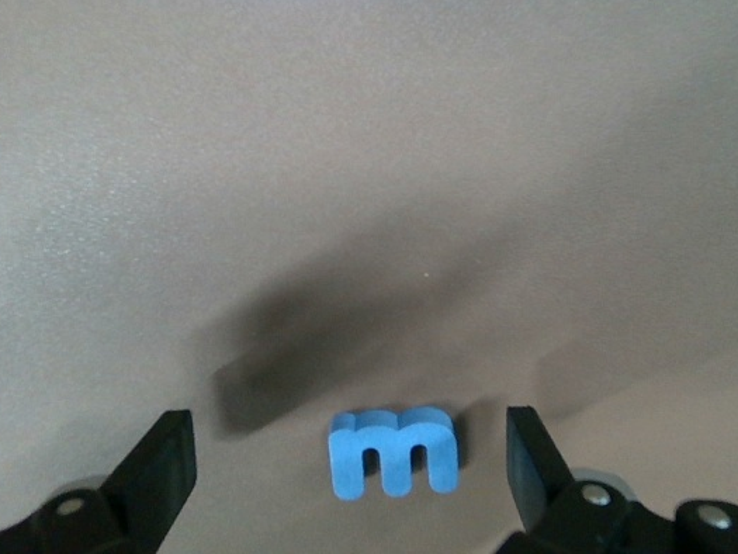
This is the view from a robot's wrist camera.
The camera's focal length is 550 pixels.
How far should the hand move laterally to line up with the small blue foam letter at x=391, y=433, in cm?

Right: 1.2 cm

